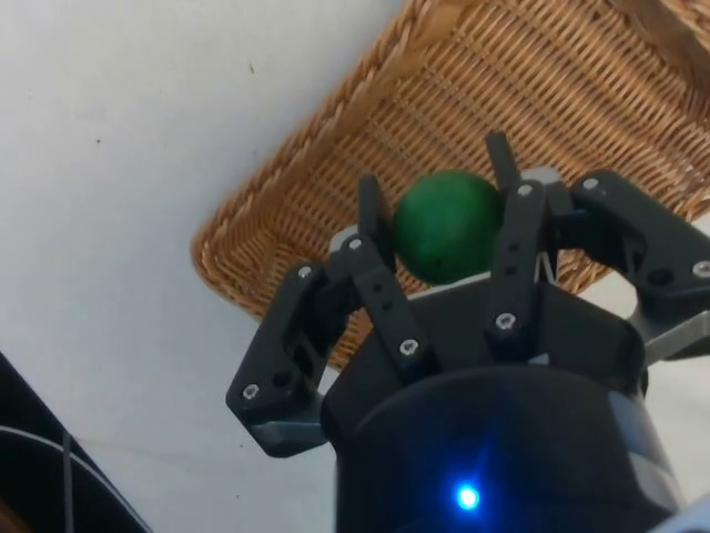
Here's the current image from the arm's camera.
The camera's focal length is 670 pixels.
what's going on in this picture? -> a black robotic gripper with a glowing blue light is holding a green ball-like object above a brown woven basket on a pale surface.
Is the surface at (64, 500) farther from the camera than the woven wicker basket @ (523, 122), or is it the other way around? Tell me briefly. -> The surface at (64, 500) is more distant.
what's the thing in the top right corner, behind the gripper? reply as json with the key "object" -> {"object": "wicker basket"}
Where along the depth axis is the surface at (352, 214), counting from the camera? Tell me briefly. -> 43.7cm from the camera.
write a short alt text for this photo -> a black robot gripper holds a round green object over a wicker basket on a white surface.
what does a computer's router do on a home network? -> passes data between devices and the internet
